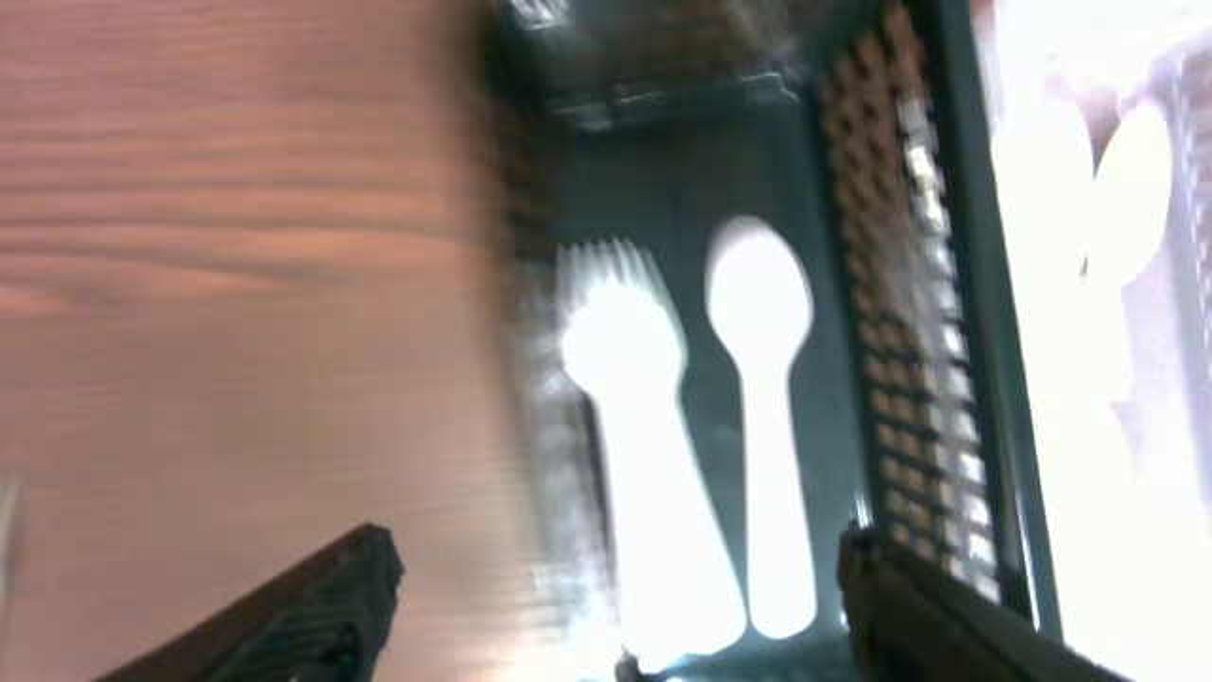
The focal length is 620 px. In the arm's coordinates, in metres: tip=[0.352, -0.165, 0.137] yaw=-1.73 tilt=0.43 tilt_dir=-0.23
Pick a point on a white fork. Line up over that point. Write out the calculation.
White fork: pixel (644, 465)
Spot straight below the gripper: (595, 416)
Error right in the image ≈ 0.020 m
Error up in the image ≈ -0.019 m
Image right, in the arm's axes = (cos(yaw), sin(yaw)) = (cos(-1.73), sin(-1.73)) = (-0.159, -0.987)
Image up, in the arm's axes = (-sin(yaw), cos(yaw)) = (0.987, -0.159)
Move = error right × image right + error up × image up = 0.020 × (-0.159, -0.987) + (-0.019) × (0.987, -0.159) = (-0.022, -0.017) m
Target = tip + move = (0.352, -0.165) + (-0.022, -0.017) = (0.330, -0.182) m
Length of the move = √((-0.022)² + (-0.017)²) = 0.028 m
Lined up to begin with (within 0.02 m)? 0.028 ≥ 0.02, so no
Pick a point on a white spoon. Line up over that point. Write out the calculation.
White spoon: pixel (762, 417)
Spot straight below the gripper: (595, 416)
Error right in the image ≈ 0.066 m
Error up in the image ≈ 0.000 m
Image right, in the arm's axes = (cos(yaw), sin(yaw)) = (cos(-1.73), sin(-1.73)) = (-0.159, -0.987)
Image up, in the arm's axes = (-sin(yaw), cos(yaw)) = (0.987, -0.159)
Move = error right × image right + error up × image up = 0.066 × (-0.159, -0.987) + 0.000 × (0.987, -0.159) = (-0.010, -0.065) m
Target = tip + move = (0.352, -0.165) + (-0.010, -0.065) = (0.342, -0.230) m
Length of the move = √((-0.010)² + (-0.065)²) = 0.066 m
Lined up to begin with (within 0.02 m)? 0.066 ≥ 0.02, so no
